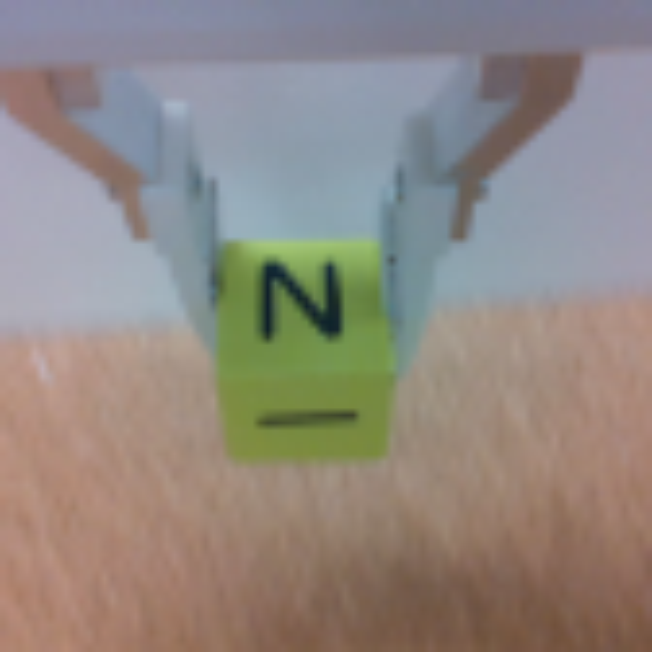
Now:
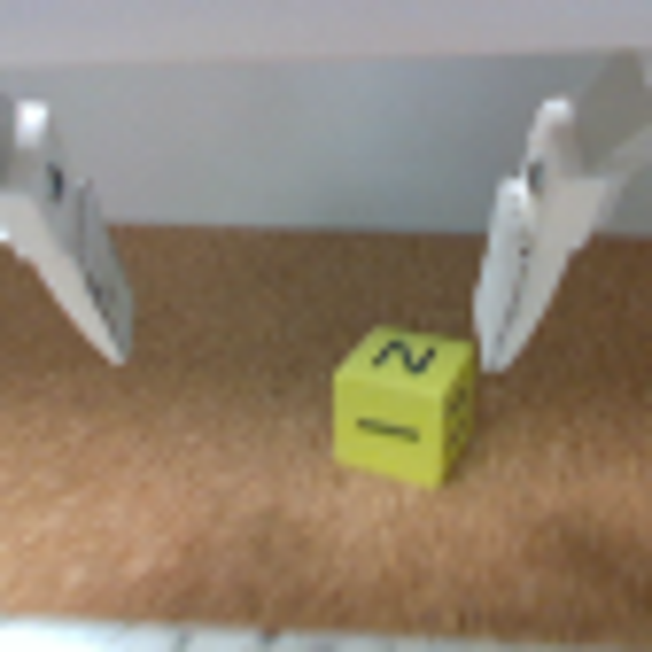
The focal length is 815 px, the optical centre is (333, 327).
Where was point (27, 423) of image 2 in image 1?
out of view
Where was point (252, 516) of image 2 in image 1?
out of view
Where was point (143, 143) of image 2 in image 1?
out of view
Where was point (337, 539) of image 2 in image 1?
out of view
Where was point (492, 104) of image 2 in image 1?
out of view
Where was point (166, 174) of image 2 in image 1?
out of view
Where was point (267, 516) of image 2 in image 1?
out of view
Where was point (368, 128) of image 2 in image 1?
out of view
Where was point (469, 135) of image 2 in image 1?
out of view
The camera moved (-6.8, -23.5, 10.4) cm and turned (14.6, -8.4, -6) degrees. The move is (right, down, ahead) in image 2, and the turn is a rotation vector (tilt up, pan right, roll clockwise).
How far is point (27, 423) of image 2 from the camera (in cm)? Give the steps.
Same point in image 1: out of view, so can't triangulate
Depth ~ 28.3 cm
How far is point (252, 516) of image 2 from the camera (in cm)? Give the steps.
Same point in image 1: out of view, so can't triangulate
Depth ~ 23.7 cm
